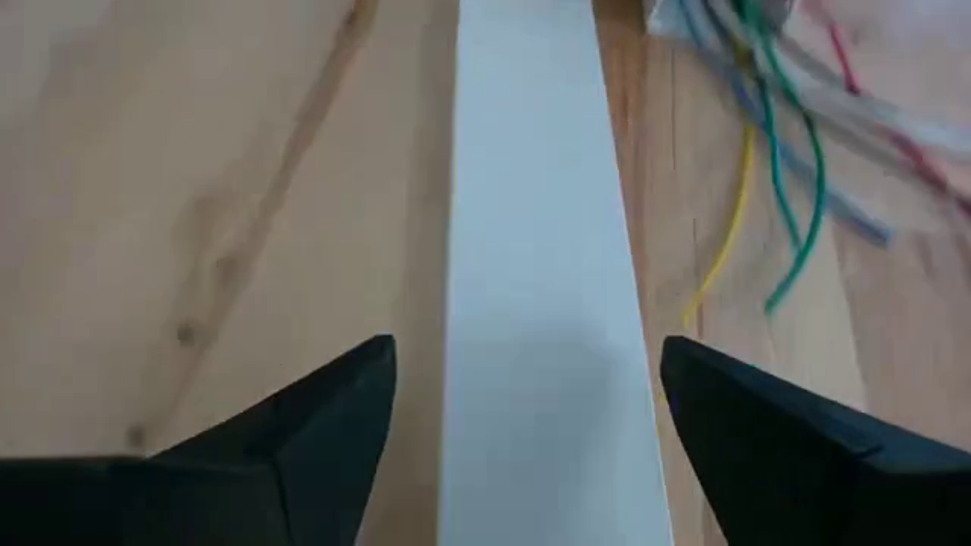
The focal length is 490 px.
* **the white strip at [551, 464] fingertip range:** 26 millimetres
